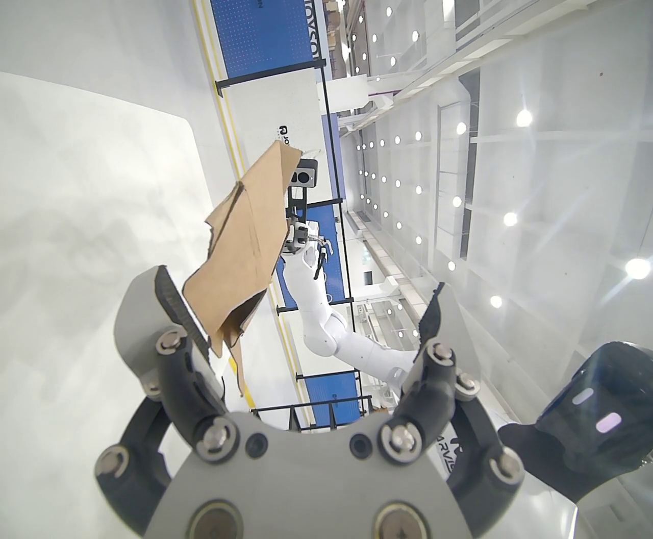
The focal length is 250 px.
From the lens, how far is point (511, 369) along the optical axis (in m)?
4.150

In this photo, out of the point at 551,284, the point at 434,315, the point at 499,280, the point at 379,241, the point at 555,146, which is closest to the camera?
the point at 434,315

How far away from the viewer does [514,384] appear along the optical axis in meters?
4.114

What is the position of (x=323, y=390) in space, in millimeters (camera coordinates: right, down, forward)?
(174, 1815, 3776)

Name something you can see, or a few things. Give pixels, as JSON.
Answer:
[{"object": "carton", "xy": [244, 254]}]

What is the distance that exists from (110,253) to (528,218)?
187.83 inches

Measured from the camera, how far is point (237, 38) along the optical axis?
2.388 metres

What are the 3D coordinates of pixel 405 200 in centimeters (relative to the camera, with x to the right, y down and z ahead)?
(249.7, -197.1, 648.0)

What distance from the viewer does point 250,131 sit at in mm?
2763

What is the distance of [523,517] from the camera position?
0.969ft

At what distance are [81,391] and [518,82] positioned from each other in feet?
16.985

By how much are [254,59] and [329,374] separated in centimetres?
410.7

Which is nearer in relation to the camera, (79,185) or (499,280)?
(79,185)

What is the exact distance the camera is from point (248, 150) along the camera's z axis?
2.849 m

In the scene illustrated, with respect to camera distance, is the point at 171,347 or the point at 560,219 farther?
the point at 560,219

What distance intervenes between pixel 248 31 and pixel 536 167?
4.046m

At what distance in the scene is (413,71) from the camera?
466.8cm

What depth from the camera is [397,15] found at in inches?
193.70
